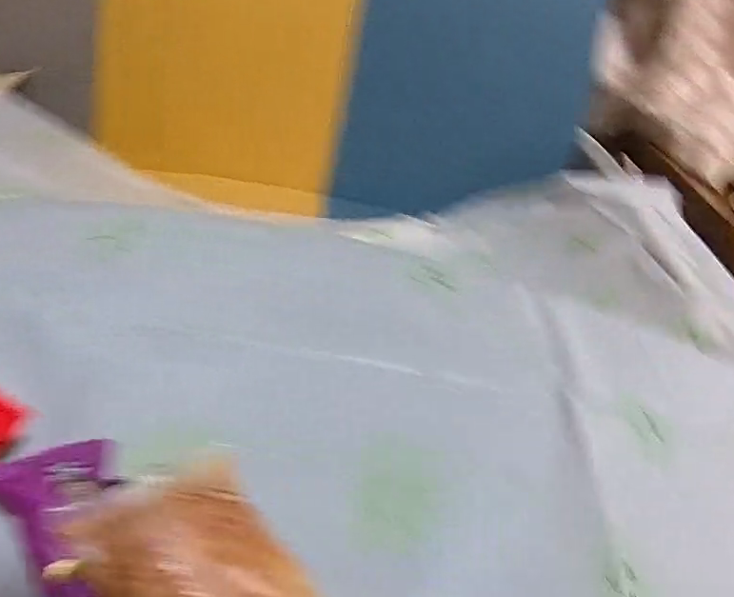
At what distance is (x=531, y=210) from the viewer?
2.635 feet

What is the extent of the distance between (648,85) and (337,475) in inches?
39.27

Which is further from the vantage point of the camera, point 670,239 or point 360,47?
point 360,47

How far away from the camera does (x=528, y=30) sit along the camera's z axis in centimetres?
82.5

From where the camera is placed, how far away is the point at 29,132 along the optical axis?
2.200 feet

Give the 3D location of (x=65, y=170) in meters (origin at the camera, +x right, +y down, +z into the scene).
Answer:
(-0.352, -0.177, 0.643)

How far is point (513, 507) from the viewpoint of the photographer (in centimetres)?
26.1

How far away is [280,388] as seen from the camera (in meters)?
0.287

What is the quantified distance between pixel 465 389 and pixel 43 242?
283 mm

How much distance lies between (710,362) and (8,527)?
0.505 m

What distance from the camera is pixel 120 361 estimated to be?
10.88 inches

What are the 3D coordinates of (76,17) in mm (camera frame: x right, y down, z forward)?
(-418, -485, 783)

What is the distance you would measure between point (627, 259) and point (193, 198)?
0.570 m

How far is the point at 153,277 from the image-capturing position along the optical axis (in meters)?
0.338

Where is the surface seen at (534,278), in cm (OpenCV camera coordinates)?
(19.3, -3.1, 66.4)

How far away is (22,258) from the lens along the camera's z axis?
33.0cm

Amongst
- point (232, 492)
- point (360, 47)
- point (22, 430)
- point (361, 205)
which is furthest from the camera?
point (361, 205)

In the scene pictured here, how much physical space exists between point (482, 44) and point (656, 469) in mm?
710

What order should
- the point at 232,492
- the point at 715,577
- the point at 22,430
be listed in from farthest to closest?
the point at 715,577
the point at 22,430
the point at 232,492

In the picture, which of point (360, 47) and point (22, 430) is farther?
point (360, 47)

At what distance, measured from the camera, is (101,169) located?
0.717 m

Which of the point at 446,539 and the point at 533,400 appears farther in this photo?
the point at 533,400

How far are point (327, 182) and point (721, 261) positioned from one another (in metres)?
0.604
